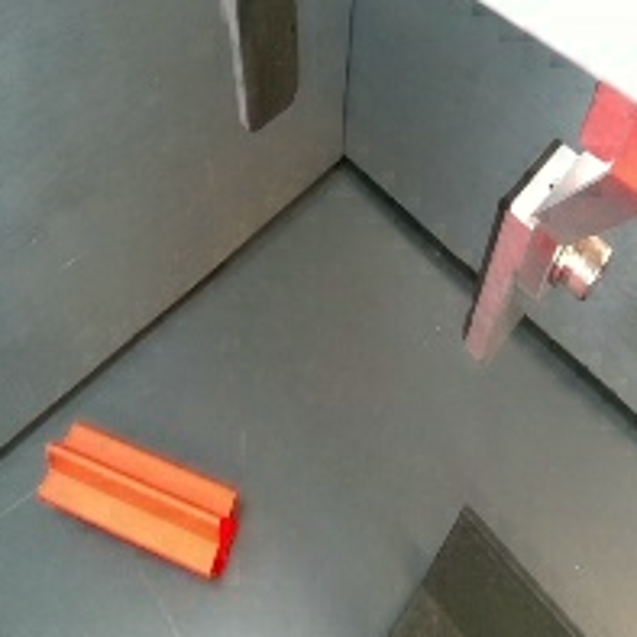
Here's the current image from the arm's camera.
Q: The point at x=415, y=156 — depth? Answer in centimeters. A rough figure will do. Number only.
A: 37
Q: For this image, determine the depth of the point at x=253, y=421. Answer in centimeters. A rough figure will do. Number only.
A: 31
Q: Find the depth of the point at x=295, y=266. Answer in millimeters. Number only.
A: 367
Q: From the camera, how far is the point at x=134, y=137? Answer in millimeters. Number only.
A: 327
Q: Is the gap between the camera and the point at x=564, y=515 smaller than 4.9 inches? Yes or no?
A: No
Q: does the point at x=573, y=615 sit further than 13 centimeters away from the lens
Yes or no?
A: Yes
